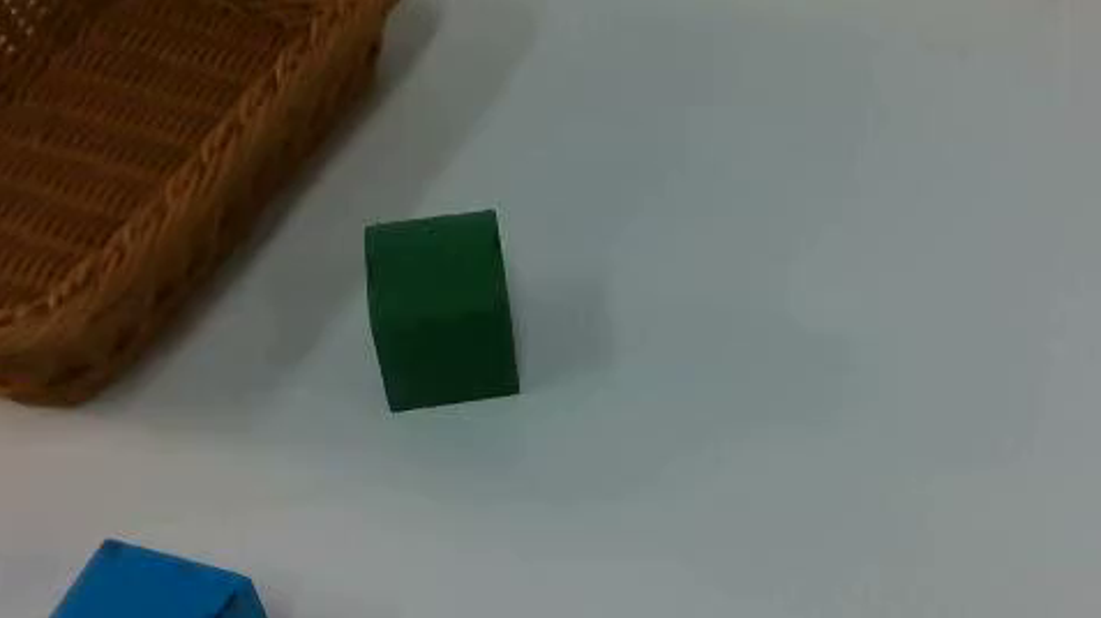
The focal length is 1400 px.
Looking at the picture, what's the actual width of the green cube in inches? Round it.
Approximately 2 inches
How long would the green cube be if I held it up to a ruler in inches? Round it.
Approximately 3 inches
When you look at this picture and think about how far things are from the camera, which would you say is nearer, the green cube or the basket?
The green cube
